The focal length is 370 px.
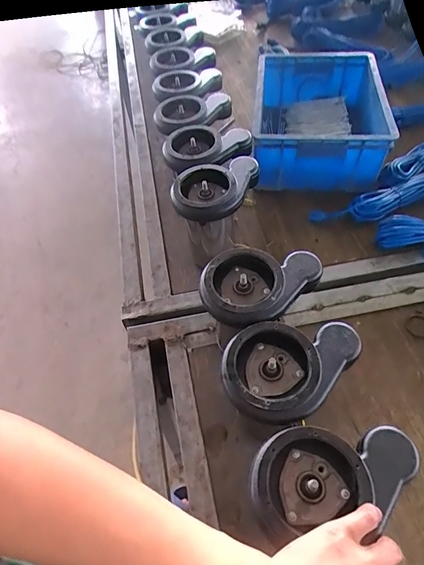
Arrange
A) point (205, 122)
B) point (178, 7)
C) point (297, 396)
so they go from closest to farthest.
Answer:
point (297, 396)
point (205, 122)
point (178, 7)

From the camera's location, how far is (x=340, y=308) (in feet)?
2.278

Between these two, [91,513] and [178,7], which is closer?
[91,513]

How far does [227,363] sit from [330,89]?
1.017 m

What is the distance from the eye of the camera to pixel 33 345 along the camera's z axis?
70.81 inches

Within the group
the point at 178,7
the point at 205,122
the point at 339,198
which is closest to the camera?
the point at 205,122

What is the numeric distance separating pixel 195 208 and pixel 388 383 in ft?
1.401

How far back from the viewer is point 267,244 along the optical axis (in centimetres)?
81.4

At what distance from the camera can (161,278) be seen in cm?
74.8

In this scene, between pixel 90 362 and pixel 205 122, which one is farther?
pixel 90 362

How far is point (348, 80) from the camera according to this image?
3.567 feet

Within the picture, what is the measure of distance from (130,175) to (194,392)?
0.624 metres

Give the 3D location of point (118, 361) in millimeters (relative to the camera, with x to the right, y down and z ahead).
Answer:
(-404, 341, 1610)

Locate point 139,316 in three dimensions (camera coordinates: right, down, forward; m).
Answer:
(-0.139, 0.064, 0.708)

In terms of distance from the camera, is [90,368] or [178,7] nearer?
[178,7]

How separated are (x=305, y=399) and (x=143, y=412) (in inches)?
12.62

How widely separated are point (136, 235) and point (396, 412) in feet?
2.038

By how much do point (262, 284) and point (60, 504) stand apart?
373 millimetres

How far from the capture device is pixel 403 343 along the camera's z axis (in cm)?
64.9

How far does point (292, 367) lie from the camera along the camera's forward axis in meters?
0.458

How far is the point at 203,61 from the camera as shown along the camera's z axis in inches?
39.92

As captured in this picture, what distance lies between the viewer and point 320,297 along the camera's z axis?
71.1 centimetres

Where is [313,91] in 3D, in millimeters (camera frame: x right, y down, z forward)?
(309, -581, 1127)
